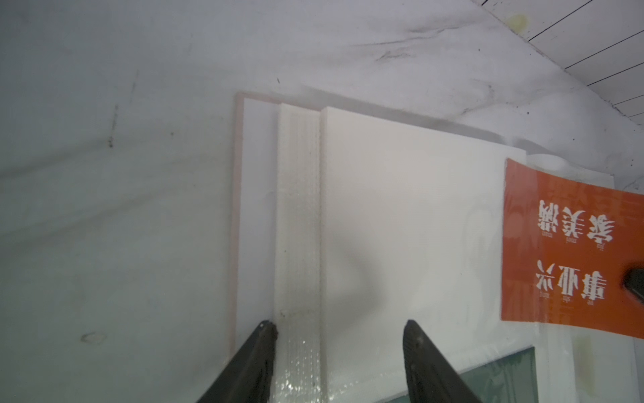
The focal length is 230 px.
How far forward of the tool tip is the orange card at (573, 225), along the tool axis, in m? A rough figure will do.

0.08 metres

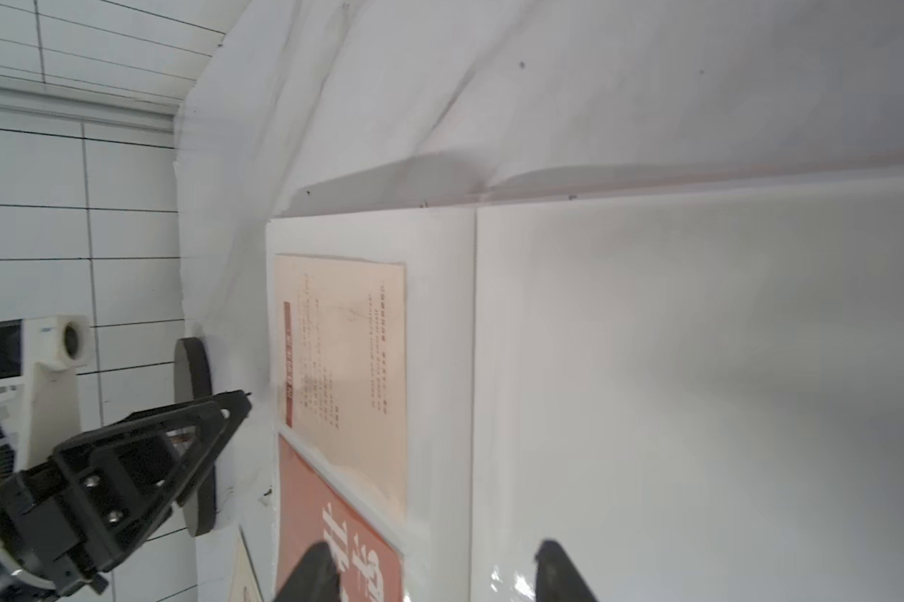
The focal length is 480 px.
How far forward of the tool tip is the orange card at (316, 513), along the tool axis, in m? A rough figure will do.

0.12 metres

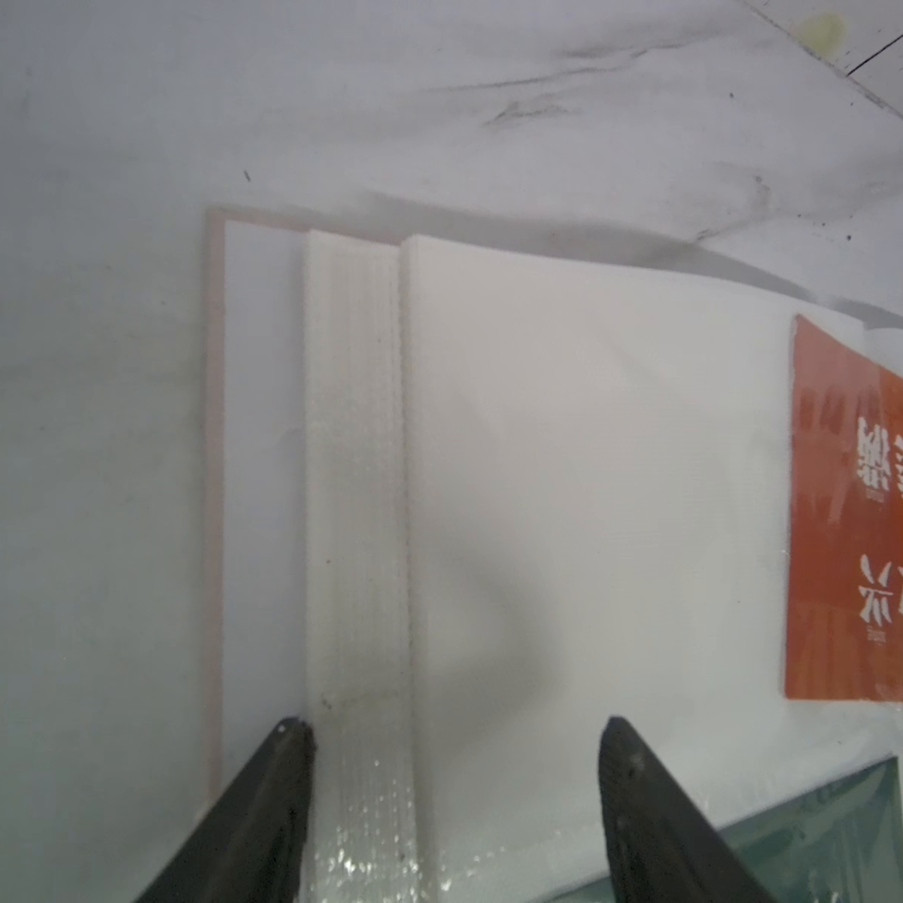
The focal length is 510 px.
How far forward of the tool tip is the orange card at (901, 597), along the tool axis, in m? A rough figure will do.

0.07 metres

